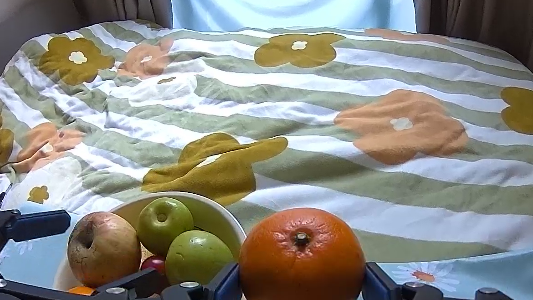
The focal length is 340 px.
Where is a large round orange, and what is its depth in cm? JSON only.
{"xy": [301, 258], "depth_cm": 11.7}
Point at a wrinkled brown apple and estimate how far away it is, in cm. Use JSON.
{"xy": [104, 246], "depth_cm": 24.0}
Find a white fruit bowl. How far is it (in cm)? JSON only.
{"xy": [210, 215], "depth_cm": 30.1}
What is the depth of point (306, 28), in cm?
111.5
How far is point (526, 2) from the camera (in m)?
0.890
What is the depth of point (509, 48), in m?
1.032
